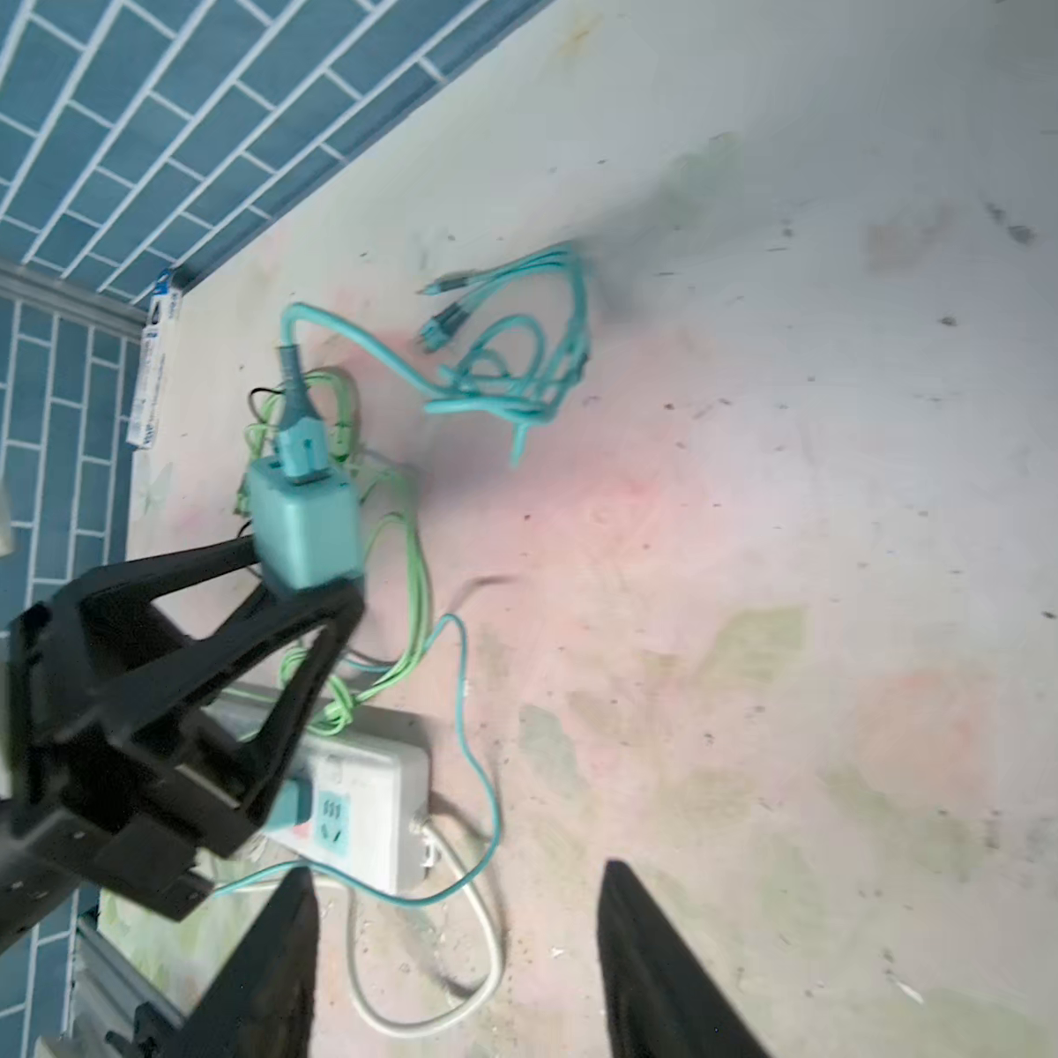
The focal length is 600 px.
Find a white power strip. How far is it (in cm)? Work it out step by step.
Pixel: (366, 773)
Edge pixels: (340, 868), (386, 739)
Span in pixels = sqrt((386 - 340)^2 + (868 - 739)^2) = 137 px
Real span ≈ 8.6 cm
Distance = focal length * real span / span in pixels = 600 * 8.6 / 137 = 37.7 cm
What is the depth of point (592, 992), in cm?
29.5
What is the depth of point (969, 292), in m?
0.225
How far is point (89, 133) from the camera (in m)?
0.528
